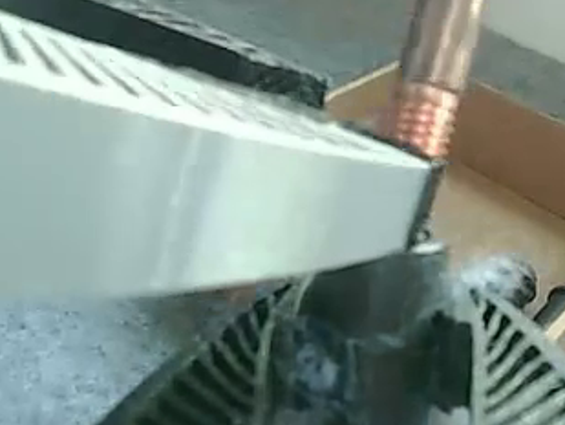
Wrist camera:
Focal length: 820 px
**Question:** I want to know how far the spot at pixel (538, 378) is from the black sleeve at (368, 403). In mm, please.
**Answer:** 23mm

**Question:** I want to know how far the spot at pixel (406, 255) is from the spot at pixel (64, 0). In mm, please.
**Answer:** 61mm

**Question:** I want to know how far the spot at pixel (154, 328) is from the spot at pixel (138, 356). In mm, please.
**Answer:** 14mm

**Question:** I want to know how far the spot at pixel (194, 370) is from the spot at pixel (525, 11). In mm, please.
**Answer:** 476mm

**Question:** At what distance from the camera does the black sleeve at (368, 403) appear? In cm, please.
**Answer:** 10.9cm

